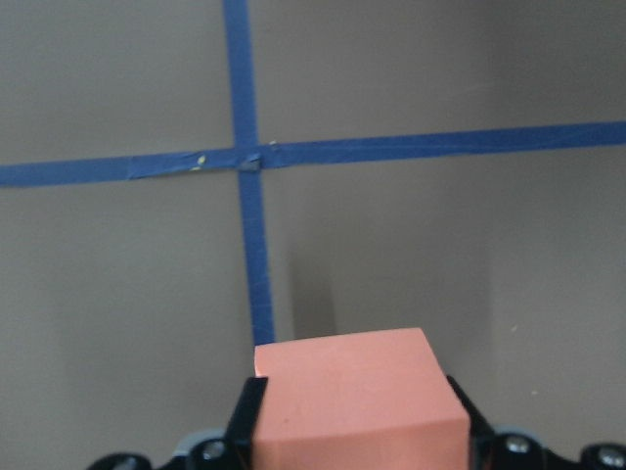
**Question:** How far in front of the end effector tip, along its axis, is the blue tape grid @ 248,157? I need it in mm. Return JSON.
**Answer:** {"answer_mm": 42}

**Question:** Tell me how far into the scene the orange block @ 359,400 sits, measured from the camera. I need it in mm. Return JSON.
**Answer:** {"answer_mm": 134}

**Question:** For the tool to point directly at the blue tape grid @ 248,157, does it move up or down in the camera picture? Return JSON.
**Answer:** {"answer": "up"}

